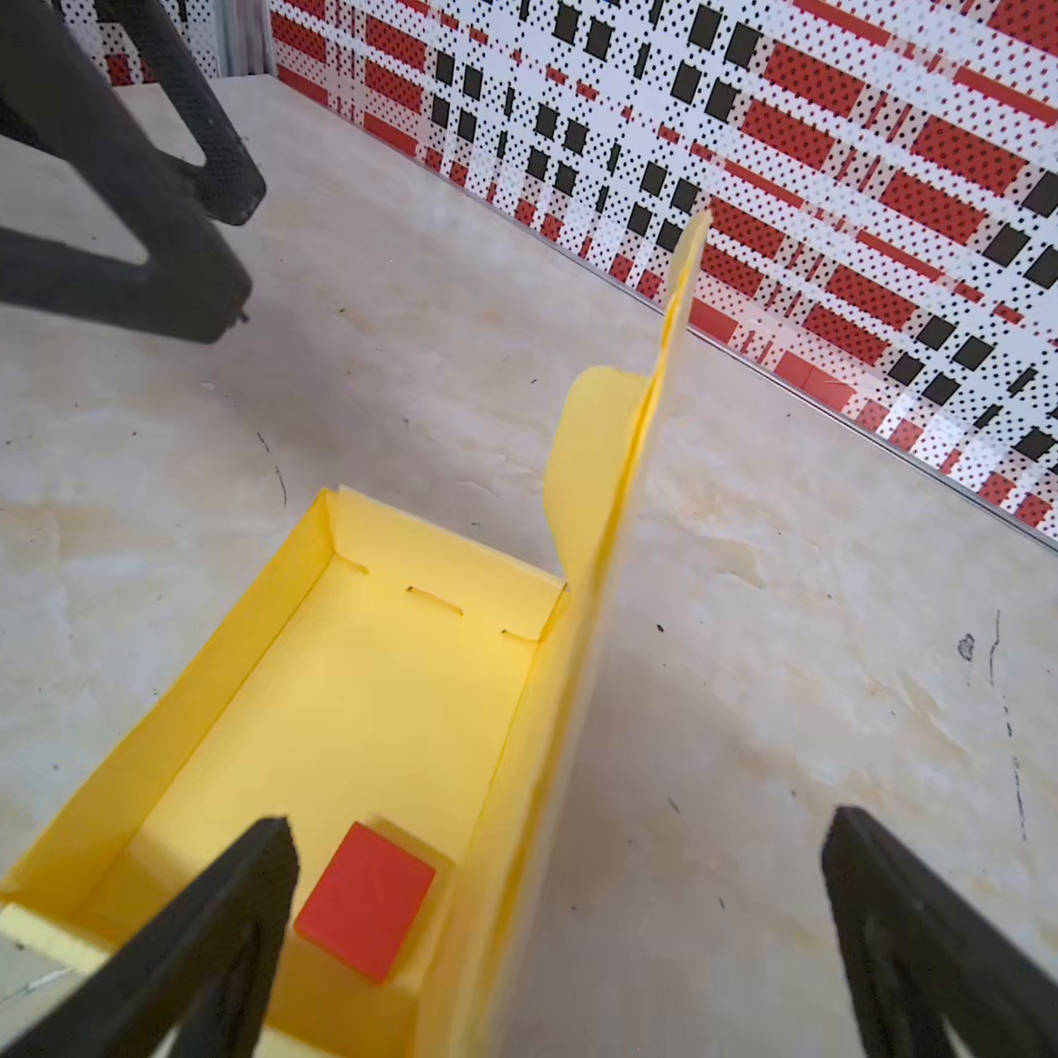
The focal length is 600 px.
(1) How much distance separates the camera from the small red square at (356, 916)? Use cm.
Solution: Measured from the camera, the small red square at (356, 916) is 17.4 centimetres away.
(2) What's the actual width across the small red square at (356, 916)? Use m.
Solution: The small red square at (356, 916) is approximately 0.030 metres in width.
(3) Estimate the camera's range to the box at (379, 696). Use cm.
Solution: Seen from the camera, the box at (379, 696) lies at a depth of 23.0 centimetres.
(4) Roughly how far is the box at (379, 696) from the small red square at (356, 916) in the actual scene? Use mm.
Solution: The Euclidean distance from the box at (379, 696) to the small red square at (356, 916) measures 73 millimetres.
